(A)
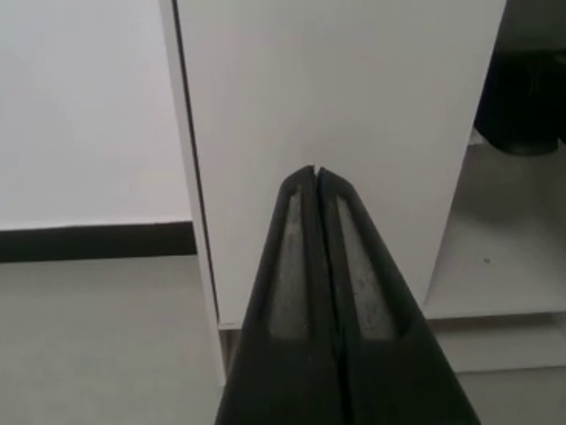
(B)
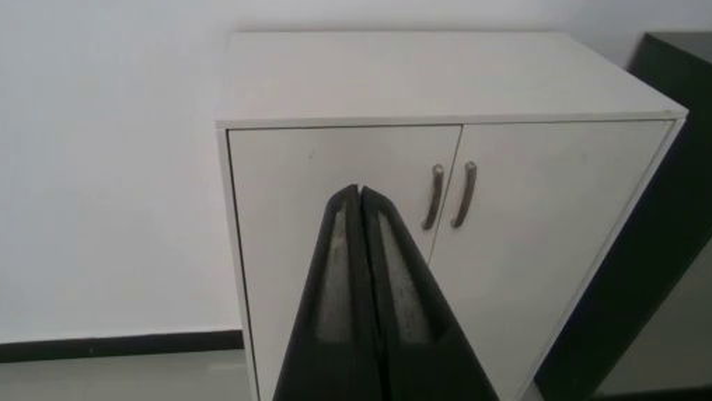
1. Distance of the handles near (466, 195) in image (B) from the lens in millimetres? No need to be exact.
462 mm.
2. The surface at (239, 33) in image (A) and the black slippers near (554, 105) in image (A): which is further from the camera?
The black slippers near (554, 105) in image (A).
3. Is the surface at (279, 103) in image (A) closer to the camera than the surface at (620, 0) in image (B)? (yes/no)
Yes.
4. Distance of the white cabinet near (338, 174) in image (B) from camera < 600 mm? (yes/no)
Yes.
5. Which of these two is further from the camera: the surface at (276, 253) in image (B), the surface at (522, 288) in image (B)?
The surface at (522, 288) in image (B).
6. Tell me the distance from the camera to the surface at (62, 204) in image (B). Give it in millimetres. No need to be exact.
667 mm.
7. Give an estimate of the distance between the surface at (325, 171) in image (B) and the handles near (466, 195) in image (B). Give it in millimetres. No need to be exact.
144 mm.
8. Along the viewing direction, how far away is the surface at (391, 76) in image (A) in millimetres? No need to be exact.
341 mm.
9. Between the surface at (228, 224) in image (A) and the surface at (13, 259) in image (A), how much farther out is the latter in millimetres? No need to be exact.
313 mm.
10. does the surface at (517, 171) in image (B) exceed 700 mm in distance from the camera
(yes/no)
No.
